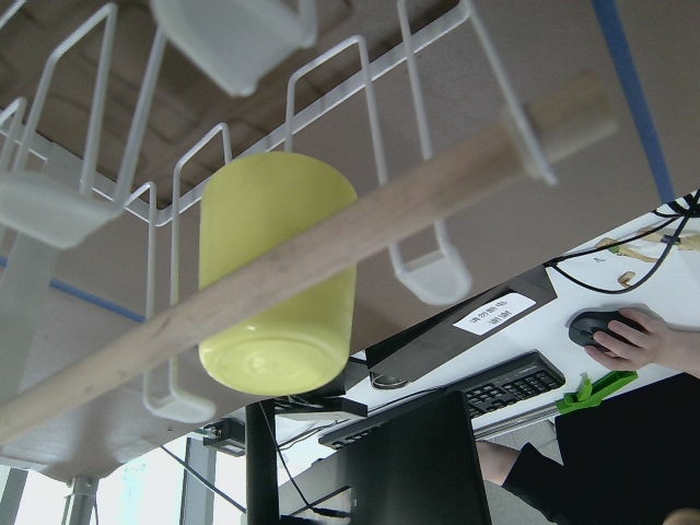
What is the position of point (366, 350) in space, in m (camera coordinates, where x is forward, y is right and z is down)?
(0.636, 0.020, 0.113)

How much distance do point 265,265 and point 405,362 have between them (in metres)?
0.53

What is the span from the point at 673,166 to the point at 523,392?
590mm

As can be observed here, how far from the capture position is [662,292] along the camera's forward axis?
698 millimetres

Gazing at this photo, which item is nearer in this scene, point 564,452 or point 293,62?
point 293,62

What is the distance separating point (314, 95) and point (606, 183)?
22.4 cm

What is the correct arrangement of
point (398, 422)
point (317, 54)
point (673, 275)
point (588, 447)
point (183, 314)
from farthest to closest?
point (588, 447), point (673, 275), point (398, 422), point (317, 54), point (183, 314)

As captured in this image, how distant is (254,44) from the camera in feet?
0.31

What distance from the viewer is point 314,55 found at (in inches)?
10.35

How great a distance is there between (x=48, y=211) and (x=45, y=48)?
17.3 cm

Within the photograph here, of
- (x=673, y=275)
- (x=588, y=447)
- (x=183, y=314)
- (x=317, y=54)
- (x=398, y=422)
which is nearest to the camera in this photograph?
(x=183, y=314)

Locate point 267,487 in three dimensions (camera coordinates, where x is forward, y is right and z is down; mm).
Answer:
(624, -104, 280)

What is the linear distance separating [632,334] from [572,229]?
0.40 m

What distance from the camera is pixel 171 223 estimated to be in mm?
345

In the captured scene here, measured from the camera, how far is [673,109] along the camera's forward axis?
0.32 meters

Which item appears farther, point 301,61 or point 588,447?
point 588,447

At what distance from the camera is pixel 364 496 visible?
590 millimetres

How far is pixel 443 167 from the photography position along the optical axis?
10.5cm

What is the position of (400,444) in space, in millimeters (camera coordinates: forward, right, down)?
(575, 56, 209)

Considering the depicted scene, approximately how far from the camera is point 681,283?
0.69m

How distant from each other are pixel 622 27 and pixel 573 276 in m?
0.42

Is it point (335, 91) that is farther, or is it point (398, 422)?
point (398, 422)

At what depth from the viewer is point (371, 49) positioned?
26.4 centimetres
